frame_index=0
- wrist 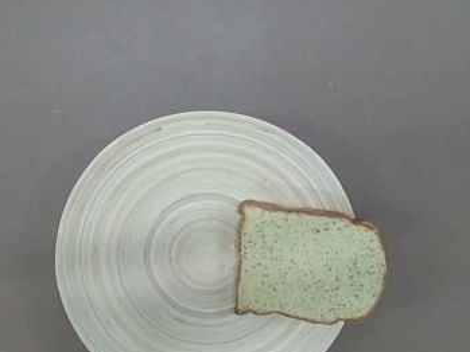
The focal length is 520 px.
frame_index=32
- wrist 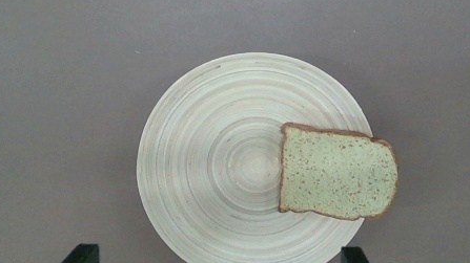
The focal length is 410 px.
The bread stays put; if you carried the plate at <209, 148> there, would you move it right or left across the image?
right
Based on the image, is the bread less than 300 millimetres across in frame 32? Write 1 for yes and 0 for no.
1
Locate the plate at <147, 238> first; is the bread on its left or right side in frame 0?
right
